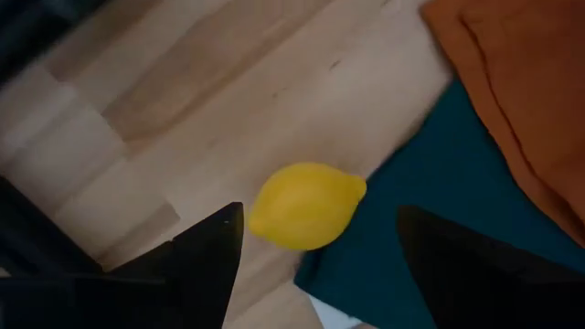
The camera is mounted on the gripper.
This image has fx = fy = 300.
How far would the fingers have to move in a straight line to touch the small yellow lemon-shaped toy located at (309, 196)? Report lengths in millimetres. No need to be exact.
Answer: Around 35 mm
